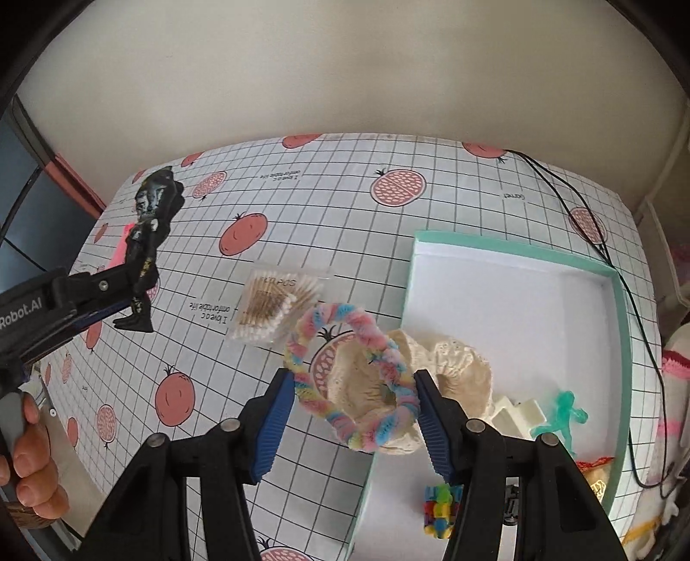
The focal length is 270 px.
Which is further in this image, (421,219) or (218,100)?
(218,100)

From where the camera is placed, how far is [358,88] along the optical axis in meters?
0.33

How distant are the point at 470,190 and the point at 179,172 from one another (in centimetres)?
57.4

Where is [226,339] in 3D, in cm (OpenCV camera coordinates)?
(-12.8, 3.6, 25.3)

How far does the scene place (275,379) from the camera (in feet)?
0.35

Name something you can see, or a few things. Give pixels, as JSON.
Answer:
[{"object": "pastel hair ring", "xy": [345, 380]}]

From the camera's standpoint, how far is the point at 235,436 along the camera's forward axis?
0.237 feet

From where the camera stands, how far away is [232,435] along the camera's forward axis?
0.07 meters

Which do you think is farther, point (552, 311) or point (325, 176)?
point (325, 176)

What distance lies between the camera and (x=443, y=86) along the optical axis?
280 mm

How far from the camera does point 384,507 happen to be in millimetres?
165

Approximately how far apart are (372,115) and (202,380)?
0.47m

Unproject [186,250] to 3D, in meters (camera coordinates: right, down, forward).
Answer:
(-0.236, -0.079, 0.326)

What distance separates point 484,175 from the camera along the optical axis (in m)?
0.28

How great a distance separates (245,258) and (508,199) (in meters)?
0.32

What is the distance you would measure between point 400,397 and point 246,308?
16.8 cm

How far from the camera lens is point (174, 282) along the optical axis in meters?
0.30
